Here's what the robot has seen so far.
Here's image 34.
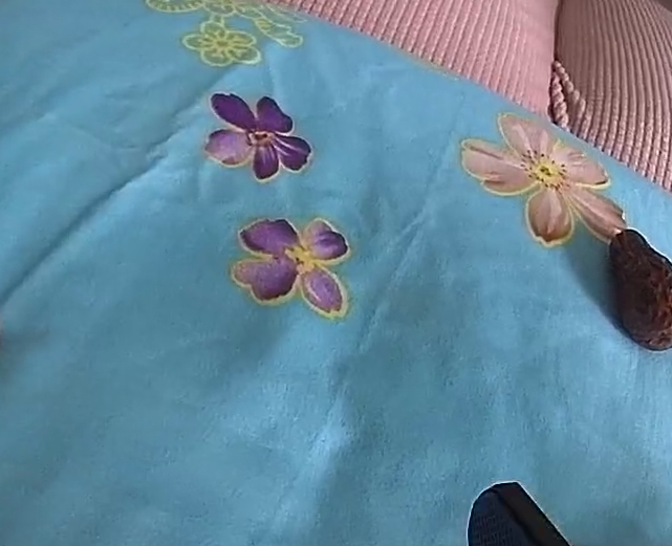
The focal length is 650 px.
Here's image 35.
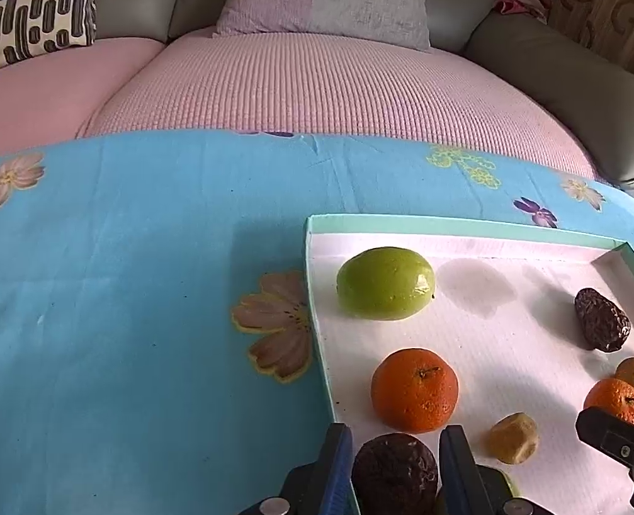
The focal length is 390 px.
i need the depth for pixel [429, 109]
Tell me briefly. Approximately 45.6 cm.
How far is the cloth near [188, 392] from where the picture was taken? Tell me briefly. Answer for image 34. I'd estimate 17.4 cm.
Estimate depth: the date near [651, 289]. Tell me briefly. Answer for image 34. The camera is 23.2 cm from the date near [651, 289].
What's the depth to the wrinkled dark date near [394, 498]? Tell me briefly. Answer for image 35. Its depth is about 11.8 cm.
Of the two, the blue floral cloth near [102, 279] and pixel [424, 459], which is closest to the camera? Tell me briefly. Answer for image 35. Pixel [424, 459], by the look of it.
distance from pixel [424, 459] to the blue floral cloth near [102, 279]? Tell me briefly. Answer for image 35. Roughly 20.3 cm in a straight line.
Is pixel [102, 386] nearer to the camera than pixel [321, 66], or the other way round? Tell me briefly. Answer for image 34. Pixel [102, 386] is in front.
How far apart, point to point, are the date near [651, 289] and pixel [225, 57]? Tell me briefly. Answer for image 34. They're about 20.8 cm apart.
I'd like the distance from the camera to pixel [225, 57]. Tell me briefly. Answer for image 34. It's roughly 28.0 cm from the lens.
